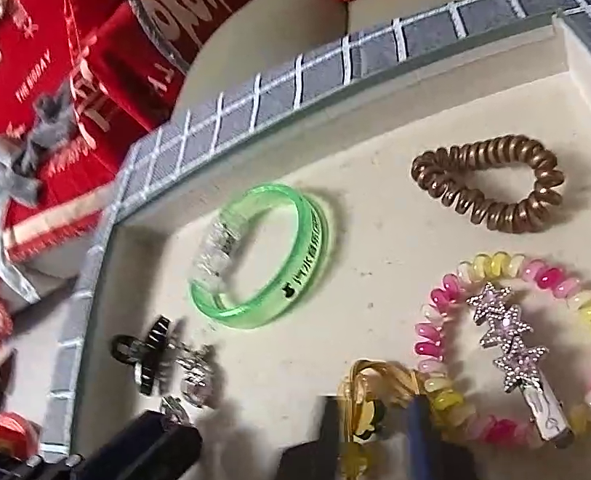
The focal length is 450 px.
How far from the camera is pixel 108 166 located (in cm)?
85.8

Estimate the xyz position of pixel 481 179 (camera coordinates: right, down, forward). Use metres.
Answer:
(0.076, -0.027, 0.173)

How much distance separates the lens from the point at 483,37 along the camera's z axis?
17.6cm

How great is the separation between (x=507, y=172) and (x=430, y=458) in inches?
4.99

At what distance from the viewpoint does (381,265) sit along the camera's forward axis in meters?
0.180

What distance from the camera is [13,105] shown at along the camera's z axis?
60.58 inches

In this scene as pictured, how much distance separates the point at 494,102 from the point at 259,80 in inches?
8.14

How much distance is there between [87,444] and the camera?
0.216m

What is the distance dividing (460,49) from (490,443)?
164 millimetres

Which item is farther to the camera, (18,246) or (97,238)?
(18,246)

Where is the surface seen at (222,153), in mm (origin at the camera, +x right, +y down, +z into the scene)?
(-41, -49, 246)

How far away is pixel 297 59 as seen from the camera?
0.328 m

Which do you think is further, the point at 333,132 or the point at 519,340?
the point at 333,132

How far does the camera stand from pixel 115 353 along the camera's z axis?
232mm

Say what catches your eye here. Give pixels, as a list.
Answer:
- yellow cord charm (360, 428)

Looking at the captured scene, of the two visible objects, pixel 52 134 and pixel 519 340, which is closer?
pixel 519 340

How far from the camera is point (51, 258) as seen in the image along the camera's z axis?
51.57 inches

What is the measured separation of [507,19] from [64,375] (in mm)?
402
